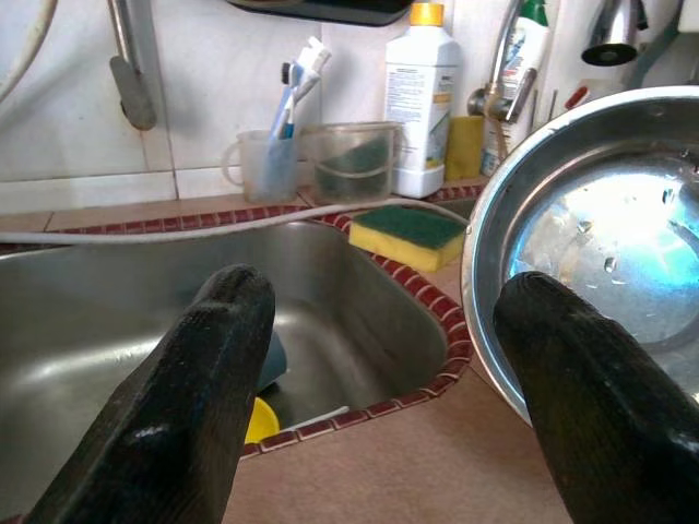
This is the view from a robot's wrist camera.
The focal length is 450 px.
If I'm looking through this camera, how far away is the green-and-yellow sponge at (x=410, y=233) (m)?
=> 0.402 m.
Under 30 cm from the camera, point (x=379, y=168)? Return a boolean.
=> False
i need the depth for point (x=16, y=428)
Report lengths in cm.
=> 40.8 cm.
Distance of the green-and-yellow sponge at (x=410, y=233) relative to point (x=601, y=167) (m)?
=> 0.224 m.
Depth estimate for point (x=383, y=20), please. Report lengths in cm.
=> 53.8 cm.
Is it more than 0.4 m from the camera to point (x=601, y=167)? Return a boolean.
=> False
